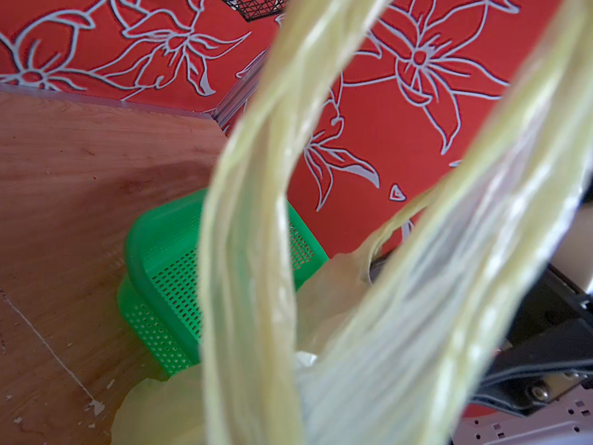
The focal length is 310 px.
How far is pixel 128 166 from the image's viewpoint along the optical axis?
0.458 meters

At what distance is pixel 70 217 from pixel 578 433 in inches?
25.65

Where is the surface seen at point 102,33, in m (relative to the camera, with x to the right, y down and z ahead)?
(-0.275, -0.251, 0.414)

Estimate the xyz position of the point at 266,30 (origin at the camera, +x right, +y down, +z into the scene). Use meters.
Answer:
(-0.068, -0.396, 0.664)

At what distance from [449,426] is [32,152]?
46.0 cm

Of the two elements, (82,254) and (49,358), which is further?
(82,254)

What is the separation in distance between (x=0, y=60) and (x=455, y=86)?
75.4 centimetres

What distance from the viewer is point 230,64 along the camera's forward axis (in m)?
0.675

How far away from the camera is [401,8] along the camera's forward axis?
0.647 m

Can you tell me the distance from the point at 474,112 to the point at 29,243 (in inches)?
29.89

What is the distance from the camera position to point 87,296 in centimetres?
31.4

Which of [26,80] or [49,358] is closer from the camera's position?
[49,358]

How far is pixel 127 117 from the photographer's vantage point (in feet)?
1.680

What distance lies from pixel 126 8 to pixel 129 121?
162mm

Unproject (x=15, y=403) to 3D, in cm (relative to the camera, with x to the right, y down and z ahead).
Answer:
(-22.1, 13.3, 23.3)

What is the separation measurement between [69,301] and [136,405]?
117 millimetres

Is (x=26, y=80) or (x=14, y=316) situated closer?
(x=14, y=316)

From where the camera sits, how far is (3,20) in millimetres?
323

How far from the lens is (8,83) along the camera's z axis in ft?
1.237

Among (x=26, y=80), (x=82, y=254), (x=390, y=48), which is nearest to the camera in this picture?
(x=82, y=254)

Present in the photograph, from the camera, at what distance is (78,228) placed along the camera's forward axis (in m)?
0.345

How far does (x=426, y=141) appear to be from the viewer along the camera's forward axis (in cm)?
68.4

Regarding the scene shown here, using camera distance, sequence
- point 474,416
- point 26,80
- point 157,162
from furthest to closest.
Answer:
point 157,162 → point 474,416 → point 26,80
